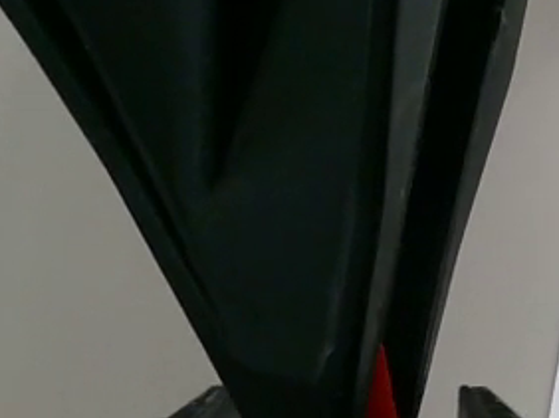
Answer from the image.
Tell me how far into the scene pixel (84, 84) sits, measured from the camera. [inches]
3.8
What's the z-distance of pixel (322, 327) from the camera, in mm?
87
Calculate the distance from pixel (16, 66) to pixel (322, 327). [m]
0.537
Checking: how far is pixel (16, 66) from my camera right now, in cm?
57.9
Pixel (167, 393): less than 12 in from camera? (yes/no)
no
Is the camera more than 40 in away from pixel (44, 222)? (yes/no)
no
